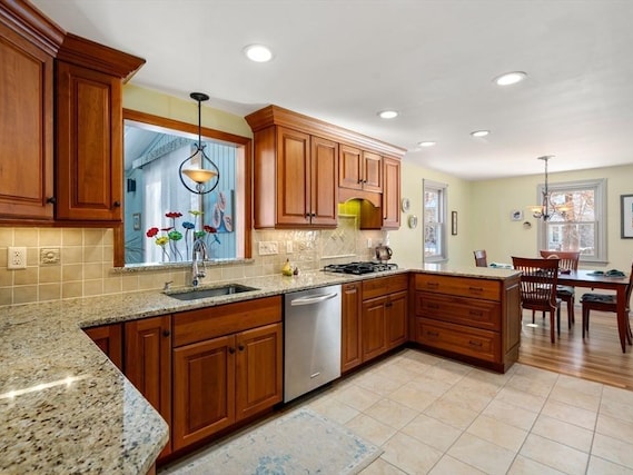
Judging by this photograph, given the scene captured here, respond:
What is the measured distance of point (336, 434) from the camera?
84.0 inches

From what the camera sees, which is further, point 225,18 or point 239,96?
point 239,96

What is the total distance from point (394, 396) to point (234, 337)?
138 centimetres

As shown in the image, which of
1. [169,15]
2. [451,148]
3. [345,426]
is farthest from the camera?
[451,148]

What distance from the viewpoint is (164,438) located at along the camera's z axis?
72 cm

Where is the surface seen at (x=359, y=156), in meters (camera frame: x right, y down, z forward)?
(0.47, -0.87, 3.62)

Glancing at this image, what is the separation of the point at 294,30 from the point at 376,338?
2.60 m

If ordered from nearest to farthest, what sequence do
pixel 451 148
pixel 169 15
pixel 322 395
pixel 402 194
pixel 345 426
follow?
pixel 169 15 → pixel 345 426 → pixel 322 395 → pixel 451 148 → pixel 402 194

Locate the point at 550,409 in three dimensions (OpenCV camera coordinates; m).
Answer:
(1.69, 1.24, 2.43)

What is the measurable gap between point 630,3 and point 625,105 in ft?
5.27

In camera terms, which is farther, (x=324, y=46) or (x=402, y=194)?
(x=402, y=194)

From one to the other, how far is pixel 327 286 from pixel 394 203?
1.84 m

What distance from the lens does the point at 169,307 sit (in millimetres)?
1848

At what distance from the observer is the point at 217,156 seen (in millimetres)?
4374

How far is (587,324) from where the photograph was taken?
4119mm

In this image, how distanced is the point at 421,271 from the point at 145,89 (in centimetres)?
293

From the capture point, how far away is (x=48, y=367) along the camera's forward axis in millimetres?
1062

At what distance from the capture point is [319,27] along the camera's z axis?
67.1 inches

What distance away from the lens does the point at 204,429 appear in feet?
6.50

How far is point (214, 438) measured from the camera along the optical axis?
208 centimetres

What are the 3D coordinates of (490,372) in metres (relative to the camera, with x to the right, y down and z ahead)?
(1.58, 1.23, 3.07)

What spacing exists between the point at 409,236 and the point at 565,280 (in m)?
1.98

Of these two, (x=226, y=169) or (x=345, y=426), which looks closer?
(x=345, y=426)
